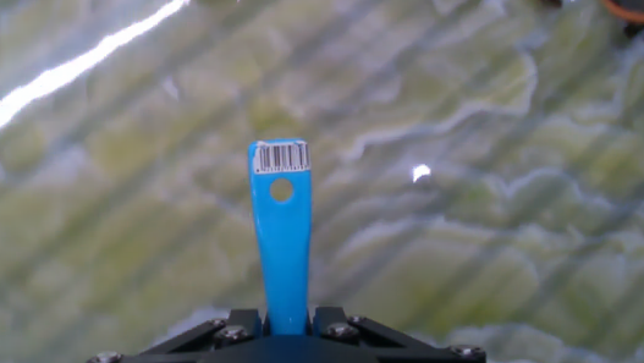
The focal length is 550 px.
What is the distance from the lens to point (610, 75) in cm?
36.6

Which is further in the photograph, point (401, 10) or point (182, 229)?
point (401, 10)

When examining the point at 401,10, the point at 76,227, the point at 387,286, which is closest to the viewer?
the point at 76,227

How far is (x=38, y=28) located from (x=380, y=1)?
198mm

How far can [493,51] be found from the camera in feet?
1.15

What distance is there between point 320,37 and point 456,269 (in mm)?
159

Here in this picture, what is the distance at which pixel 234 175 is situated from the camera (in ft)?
1.01

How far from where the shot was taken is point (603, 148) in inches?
14.10

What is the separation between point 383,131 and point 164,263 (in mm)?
146

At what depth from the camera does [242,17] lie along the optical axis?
0.32m

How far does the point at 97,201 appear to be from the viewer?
0.960 feet

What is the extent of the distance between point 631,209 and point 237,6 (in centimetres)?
27.4

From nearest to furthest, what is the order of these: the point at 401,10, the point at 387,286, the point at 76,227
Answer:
the point at 76,227
the point at 387,286
the point at 401,10

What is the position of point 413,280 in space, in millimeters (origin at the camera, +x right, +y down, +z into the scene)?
(53, 57, 323)

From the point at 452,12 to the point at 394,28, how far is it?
4.1 cm

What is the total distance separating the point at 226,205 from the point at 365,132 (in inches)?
3.65

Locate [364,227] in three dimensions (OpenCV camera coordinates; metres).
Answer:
(0.025, 0.027, 0.321)

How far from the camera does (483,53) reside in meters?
0.35

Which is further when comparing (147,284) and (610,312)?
(610,312)

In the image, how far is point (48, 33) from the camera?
0.30 metres

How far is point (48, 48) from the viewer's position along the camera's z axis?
29.6 cm

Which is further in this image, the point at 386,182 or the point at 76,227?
the point at 386,182

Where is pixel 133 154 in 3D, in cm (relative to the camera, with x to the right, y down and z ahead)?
(-10.3, -1.5, 29.9)
